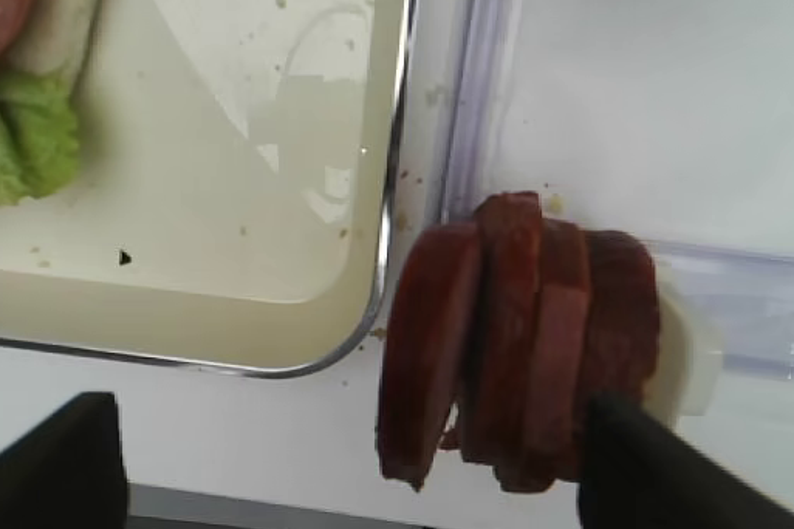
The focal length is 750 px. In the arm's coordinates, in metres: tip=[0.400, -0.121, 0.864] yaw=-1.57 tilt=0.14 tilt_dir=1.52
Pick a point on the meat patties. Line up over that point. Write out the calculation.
Meat patties: at (522, 345)
Spot straight below the gripper: (365, 393)
Offset right in the picture: about 0.028 m
Offset up in the picture: about 0.002 m
Picture right, in the arm's axes = (cos(yaw), sin(yaw)) = (cos(-1.57), sin(-1.57)) = (0.001, -1.000)
Picture up, in the arm's axes = (-sin(yaw), cos(yaw)) = (1.000, 0.001)
Move = offset right * picture right + offset up * picture up = 0.028 * (0.001, -1.000) + 0.002 * (1.000, 0.001) = (0.002, -0.028) m
New position = tip + move = (0.400, -0.121) + (0.002, -0.028) = (0.402, -0.149) m
Distance to move = sqrt(0.002^2 + (-0.028)^2) = 0.028 m
Already lined up (within 0.02 m)? 0.028 >= 0.02, so no
